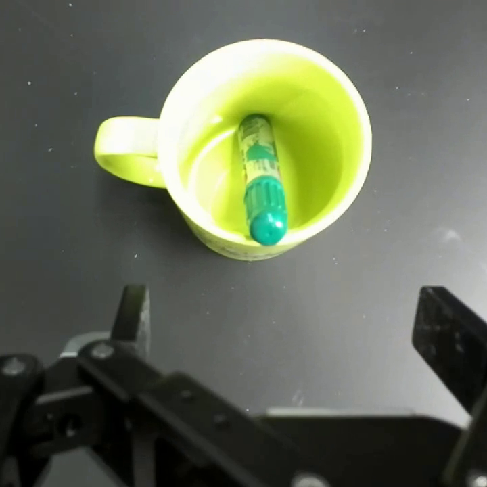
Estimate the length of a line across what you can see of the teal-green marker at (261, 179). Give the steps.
True size ≈ 1.5 cm
Edges: (245, 182), (281, 177)
Size in the image = √((281 − 245)² + (182 − 177)²) = 36 px
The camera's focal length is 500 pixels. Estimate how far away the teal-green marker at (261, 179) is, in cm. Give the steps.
Distance from the camera = focal length × true size ÷ size in the image = 500 × 1.5 ÷ 36 = 20.8 cm
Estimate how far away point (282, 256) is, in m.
0.292
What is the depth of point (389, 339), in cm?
28.4
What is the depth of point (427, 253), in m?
0.286
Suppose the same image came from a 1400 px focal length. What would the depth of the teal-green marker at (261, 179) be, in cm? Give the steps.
Distance from the camera = focal length × true size ÷ size in the image = 1400 × 1.5 ÷ 36 = 58.3 cm
